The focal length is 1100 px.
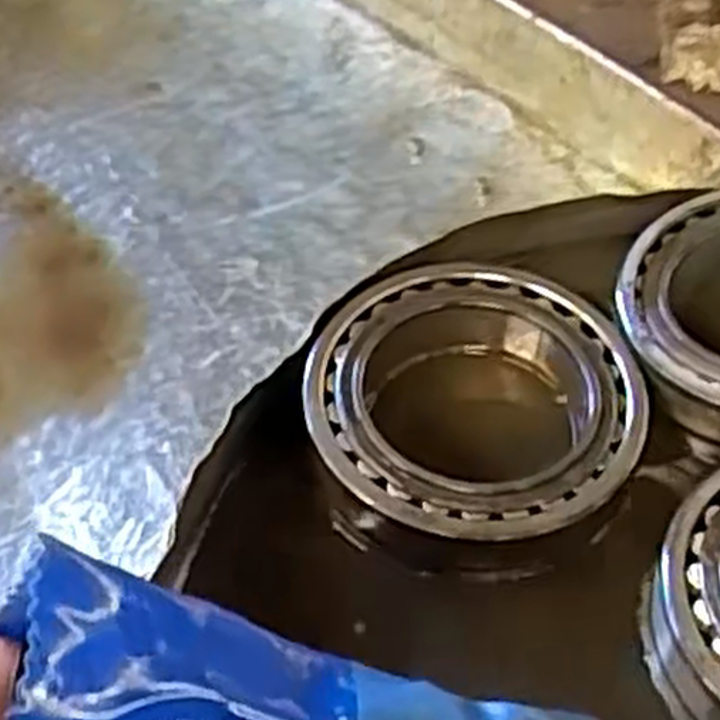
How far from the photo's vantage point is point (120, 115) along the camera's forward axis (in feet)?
3.414

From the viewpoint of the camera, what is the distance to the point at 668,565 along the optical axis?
0.475 meters

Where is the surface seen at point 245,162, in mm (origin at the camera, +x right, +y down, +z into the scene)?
(-104, -178, 1007)

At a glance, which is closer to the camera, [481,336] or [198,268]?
[481,336]

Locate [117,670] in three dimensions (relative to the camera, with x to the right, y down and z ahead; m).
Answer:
(-0.067, 0.086, 0.301)

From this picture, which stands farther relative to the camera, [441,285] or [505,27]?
[505,27]

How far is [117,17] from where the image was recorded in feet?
3.811

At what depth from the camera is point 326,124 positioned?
1.033 meters

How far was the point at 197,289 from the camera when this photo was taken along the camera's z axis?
91.9cm

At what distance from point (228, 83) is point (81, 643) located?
0.846 meters

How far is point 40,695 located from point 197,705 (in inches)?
1.80

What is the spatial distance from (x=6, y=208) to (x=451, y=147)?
1.313 feet

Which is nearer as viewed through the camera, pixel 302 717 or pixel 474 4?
pixel 302 717

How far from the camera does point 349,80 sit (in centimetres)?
105.6

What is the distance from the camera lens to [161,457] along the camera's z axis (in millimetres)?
816

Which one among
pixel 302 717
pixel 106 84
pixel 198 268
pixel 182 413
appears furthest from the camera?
pixel 106 84

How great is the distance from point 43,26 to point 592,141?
1.989 ft

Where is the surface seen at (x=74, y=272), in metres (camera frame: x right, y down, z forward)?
(-0.234, -0.071, 0.909)

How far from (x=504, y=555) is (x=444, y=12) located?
66.5 centimetres

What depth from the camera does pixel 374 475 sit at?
1.677 ft

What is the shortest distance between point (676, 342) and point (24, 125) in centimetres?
71.8

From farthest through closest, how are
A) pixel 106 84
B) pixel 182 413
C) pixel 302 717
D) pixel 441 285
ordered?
pixel 106 84
pixel 182 413
pixel 441 285
pixel 302 717

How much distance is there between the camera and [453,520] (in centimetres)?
49.2
